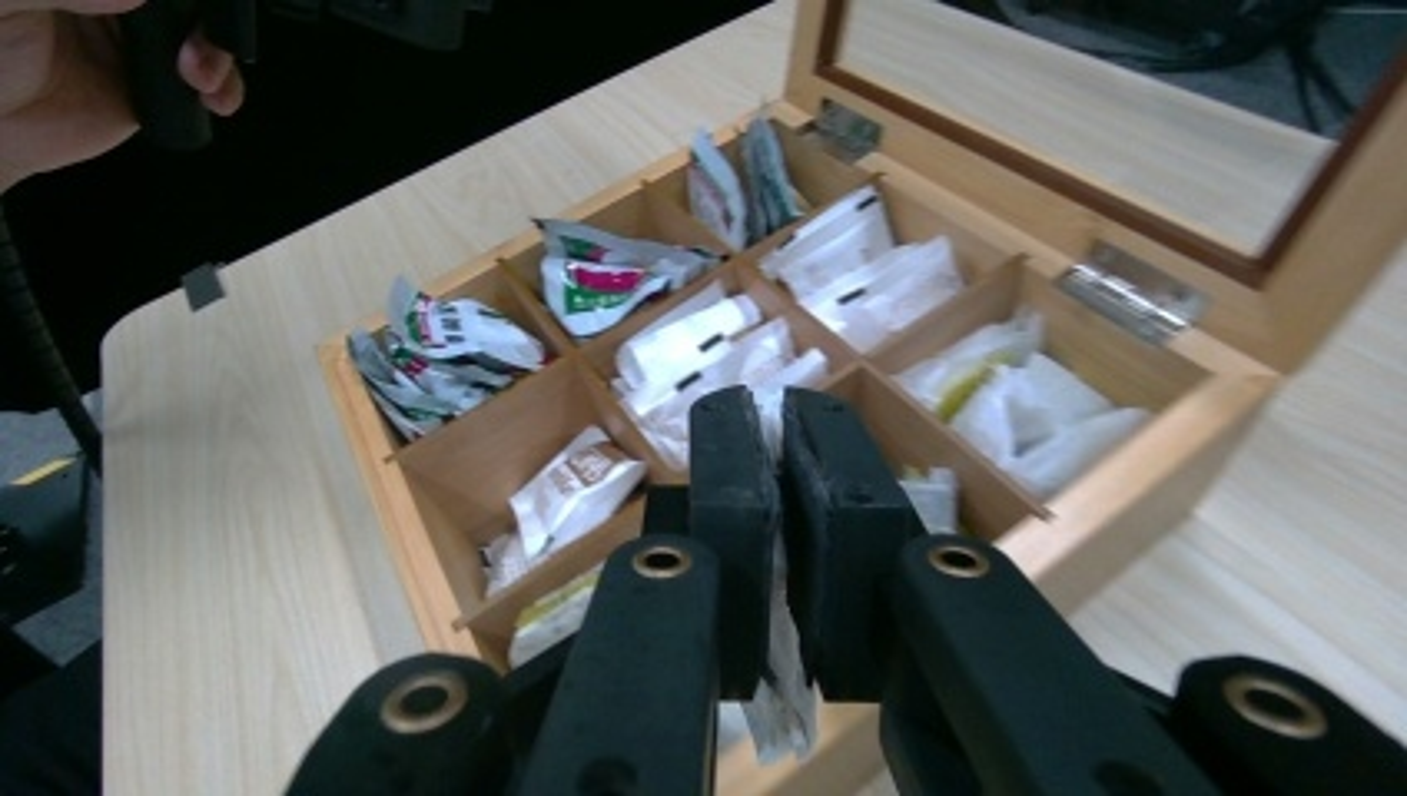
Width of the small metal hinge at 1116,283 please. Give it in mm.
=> 20 millimetres.
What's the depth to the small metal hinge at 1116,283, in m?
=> 0.224 metres.
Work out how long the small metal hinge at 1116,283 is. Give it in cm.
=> 3.7 centimetres.
